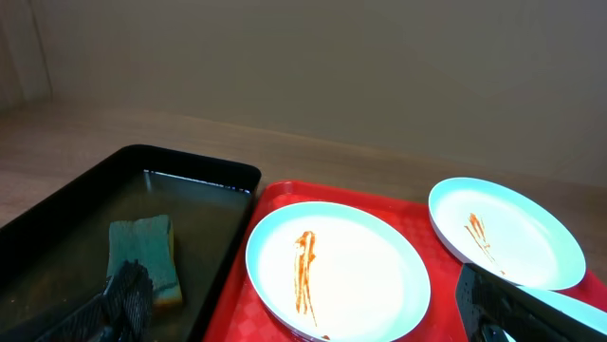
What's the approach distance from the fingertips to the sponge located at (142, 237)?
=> Around 15.0 cm forward.
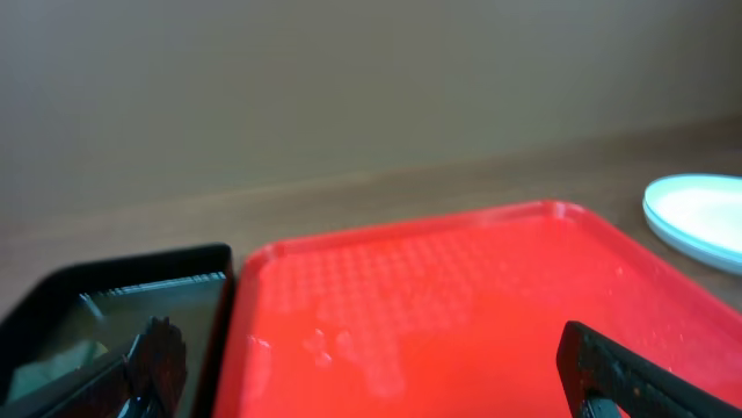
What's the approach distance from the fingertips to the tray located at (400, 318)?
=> Around 18.8 cm forward.
